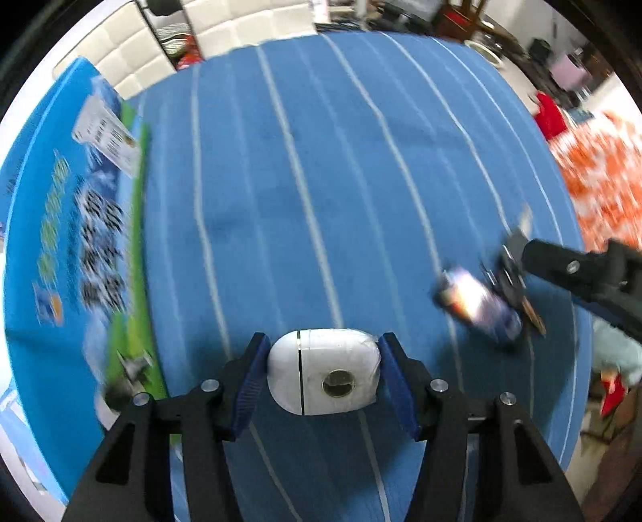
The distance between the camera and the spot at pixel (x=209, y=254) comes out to 0.138 m.
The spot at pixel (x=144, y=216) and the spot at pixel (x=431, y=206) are 0.197 m apart.
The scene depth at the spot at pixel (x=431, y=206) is 0.140 m.
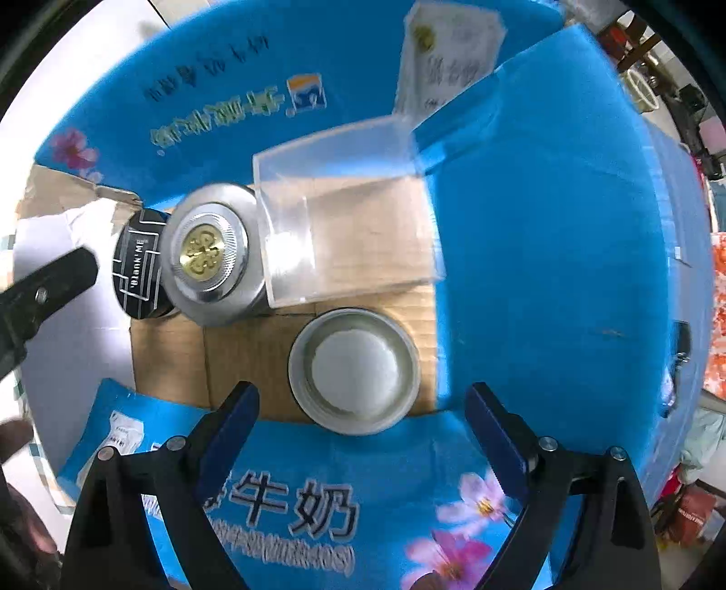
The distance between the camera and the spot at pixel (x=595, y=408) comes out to 0.071 m.
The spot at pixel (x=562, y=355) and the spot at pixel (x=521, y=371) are 0.025 m apart.
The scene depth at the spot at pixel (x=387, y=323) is 0.152 m.
